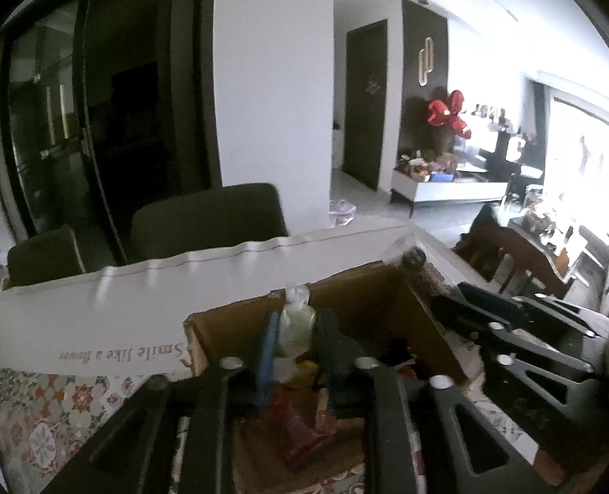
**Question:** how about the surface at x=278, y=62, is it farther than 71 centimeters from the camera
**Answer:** yes

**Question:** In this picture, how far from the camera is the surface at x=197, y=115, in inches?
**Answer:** 41.2 inches

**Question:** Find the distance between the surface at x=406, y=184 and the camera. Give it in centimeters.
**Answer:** 221.9 centimeters

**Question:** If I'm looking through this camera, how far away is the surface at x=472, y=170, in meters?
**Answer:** 2.656 meters

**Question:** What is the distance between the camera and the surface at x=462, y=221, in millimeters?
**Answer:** 2276 millimeters

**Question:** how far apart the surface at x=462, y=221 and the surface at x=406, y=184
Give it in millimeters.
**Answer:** 781 millimeters

